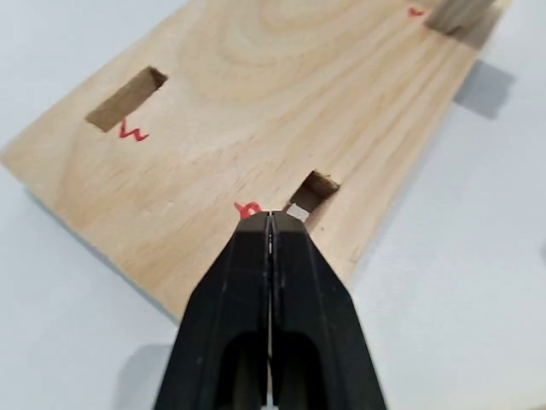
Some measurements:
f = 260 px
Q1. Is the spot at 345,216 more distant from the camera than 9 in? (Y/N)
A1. N

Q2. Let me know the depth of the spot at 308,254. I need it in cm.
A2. It's roughly 7 cm from the lens.

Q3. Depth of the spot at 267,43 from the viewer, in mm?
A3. The camera is 140 mm from the spot at 267,43.

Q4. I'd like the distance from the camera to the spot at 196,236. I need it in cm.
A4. Roughly 10 cm from the viewpoint.

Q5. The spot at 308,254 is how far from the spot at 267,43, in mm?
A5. About 126 mm, straight-line.

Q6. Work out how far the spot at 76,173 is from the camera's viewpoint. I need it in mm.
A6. Somewhere near 111 mm.

